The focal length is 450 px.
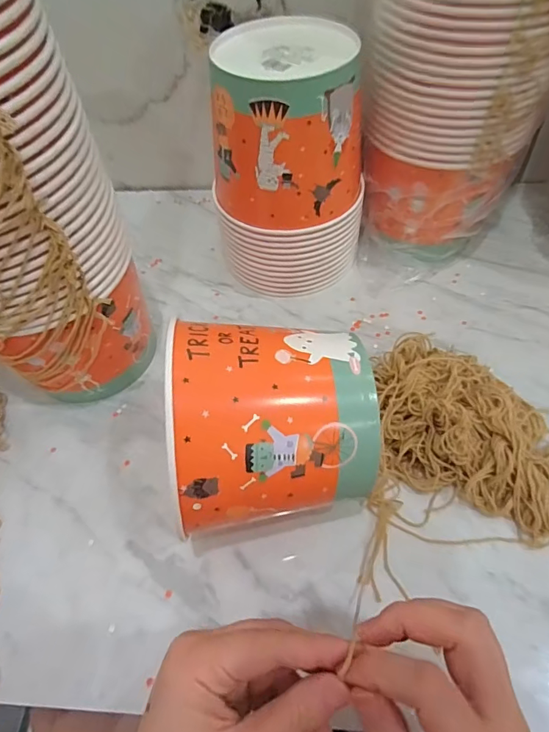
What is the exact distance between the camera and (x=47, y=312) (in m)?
0.33

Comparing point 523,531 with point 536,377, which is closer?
point 523,531

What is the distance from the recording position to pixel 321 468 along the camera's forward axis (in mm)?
294

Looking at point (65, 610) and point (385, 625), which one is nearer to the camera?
point (385, 625)

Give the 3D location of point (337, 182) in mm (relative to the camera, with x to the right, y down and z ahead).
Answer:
(60, -175, 428)

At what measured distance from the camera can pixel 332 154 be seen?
1.326 feet

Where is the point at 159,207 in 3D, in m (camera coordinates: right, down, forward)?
(-0.160, -0.221, 0.623)

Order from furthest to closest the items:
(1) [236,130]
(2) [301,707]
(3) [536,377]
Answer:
(3) [536,377], (1) [236,130], (2) [301,707]

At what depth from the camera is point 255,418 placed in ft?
0.91

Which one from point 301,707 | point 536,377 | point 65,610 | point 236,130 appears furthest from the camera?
point 536,377

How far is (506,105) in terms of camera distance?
375mm

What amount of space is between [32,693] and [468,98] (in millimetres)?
569

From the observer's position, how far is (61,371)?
39.6 centimetres

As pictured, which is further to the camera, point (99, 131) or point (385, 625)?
point (99, 131)

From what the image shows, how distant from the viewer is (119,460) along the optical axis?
42.0 centimetres

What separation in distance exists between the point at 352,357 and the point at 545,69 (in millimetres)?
292

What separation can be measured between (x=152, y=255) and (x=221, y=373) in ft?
1.11

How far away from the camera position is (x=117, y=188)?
2.085ft

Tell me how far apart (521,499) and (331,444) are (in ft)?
0.60

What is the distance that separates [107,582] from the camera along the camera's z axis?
0.36 meters

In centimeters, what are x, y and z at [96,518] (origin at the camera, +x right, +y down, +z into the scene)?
(-15.5, 13.2, 39.0)

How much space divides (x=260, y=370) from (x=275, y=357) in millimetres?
15

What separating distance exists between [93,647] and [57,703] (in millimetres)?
39
